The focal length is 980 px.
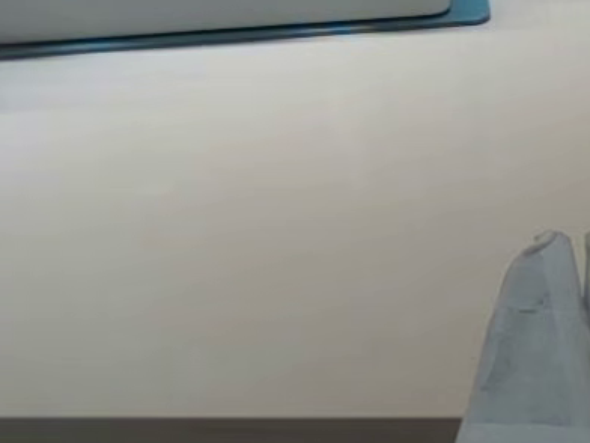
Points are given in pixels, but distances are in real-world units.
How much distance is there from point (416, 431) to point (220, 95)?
259 millimetres

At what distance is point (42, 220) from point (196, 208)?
7.1 cm

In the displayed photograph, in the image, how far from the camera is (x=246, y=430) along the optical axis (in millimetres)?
374

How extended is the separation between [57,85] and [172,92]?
7.0cm

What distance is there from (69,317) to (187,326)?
0.171 feet

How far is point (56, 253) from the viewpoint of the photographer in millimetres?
469

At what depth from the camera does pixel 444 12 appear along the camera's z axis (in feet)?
1.935

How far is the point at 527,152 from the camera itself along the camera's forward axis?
474 mm

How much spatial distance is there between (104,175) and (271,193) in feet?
0.287

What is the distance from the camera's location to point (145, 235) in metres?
0.468

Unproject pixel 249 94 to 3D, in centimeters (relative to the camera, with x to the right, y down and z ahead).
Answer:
(-2.3, -6.7, 55.5)

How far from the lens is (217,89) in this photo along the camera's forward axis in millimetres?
562

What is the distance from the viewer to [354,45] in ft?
1.908

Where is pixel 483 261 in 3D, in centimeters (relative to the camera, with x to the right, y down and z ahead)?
(8.0, 1.7, 41.6)

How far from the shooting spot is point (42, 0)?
1.990 feet

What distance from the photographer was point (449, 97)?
0.524 m

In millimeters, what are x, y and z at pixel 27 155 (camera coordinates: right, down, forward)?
(-132, -31, 537)
